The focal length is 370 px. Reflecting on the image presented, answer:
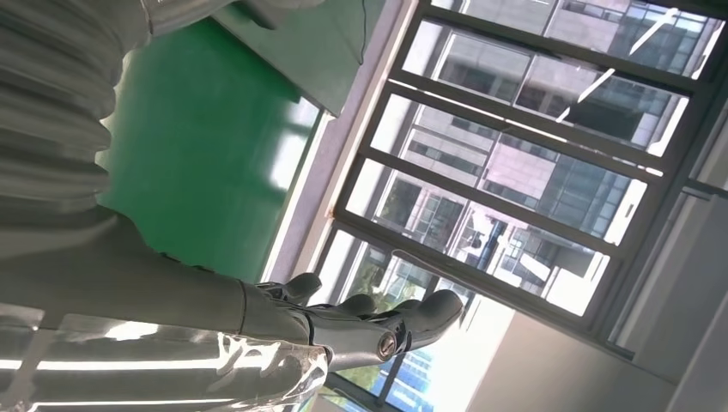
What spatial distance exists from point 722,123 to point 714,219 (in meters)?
0.62

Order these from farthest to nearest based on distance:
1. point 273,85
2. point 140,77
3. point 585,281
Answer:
point 585,281 → point 273,85 → point 140,77

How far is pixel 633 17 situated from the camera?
2.55m

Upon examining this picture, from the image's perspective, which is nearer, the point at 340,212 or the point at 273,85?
the point at 273,85

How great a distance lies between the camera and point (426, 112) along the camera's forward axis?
2965mm

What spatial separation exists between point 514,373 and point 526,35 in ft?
8.04

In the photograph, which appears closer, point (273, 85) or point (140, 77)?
point (140, 77)

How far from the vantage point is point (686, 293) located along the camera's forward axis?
2.26 meters

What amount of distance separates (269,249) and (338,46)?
1.549ft

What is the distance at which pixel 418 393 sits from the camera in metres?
2.67

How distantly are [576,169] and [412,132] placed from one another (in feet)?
4.01

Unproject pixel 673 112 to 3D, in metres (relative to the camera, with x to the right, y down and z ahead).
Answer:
(2.053, -0.647, 2.415)

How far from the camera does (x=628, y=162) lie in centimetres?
247.8

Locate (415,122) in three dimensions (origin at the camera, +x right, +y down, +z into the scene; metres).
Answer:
(0.429, -0.713, 2.982)

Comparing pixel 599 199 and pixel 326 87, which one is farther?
pixel 599 199

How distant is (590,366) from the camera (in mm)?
2346

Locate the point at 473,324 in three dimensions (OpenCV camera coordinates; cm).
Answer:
(78.8, 80.7, 262.3)

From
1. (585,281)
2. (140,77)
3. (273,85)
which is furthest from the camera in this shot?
(585,281)

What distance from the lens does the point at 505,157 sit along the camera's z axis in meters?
2.75

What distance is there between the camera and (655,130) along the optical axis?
2439 mm

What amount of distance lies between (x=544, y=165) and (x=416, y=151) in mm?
944

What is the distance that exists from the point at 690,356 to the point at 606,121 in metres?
1.56

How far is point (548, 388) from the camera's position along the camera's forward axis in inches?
94.54
